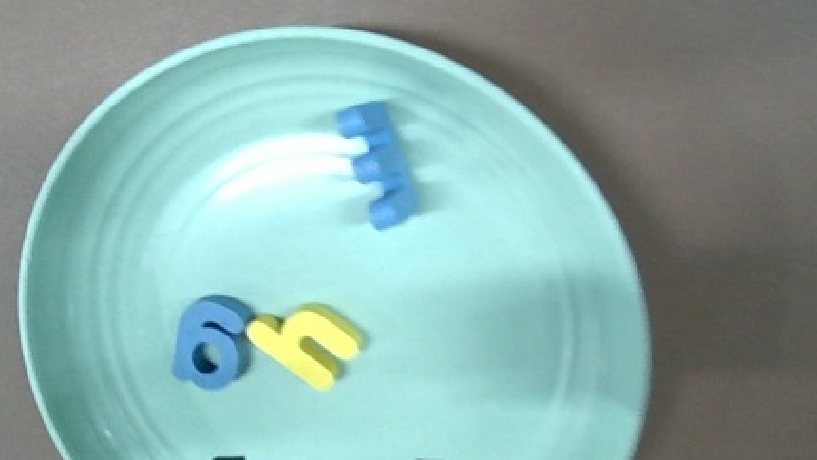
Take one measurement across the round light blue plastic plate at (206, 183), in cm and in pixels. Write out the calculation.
Real size ≈ 19.3 cm
Edge pixels: (24, 260), (645, 316)
Apparent size = √((645 - 24)² + (316 - 260)²) = 624 px
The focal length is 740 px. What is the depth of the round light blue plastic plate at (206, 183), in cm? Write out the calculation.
Distance from the camera = focal length × real size / apparent size = 740 × 19.3 / 624 = 22.9 cm
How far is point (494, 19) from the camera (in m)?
0.22
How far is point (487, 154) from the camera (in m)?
0.22
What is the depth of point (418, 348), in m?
0.24
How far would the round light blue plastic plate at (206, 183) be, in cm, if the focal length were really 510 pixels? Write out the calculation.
Distance from the camera = focal length × real size / apparent size = 510 × 19.3 / 624 = 15.8 cm
